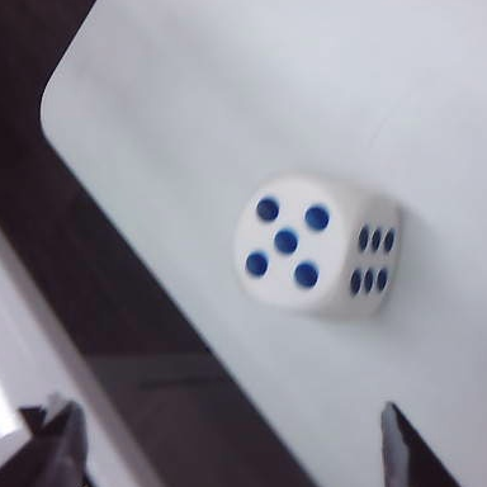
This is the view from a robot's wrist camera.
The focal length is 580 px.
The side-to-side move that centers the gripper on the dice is 0.022 m to the right.
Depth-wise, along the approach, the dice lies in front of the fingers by 0.188 m.
